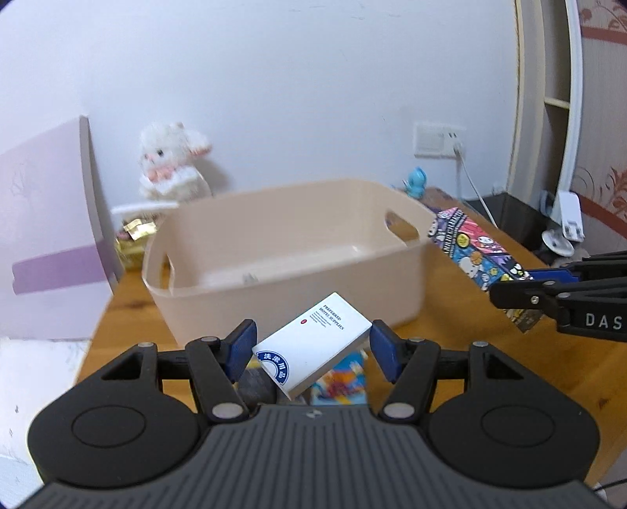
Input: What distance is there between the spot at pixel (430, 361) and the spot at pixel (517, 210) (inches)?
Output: 34.2 inches
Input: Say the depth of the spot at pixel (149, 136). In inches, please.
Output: 18.2 inches
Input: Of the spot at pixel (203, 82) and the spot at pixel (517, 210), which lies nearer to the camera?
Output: the spot at pixel (203, 82)
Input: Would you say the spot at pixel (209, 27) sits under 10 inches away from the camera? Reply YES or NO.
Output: NO
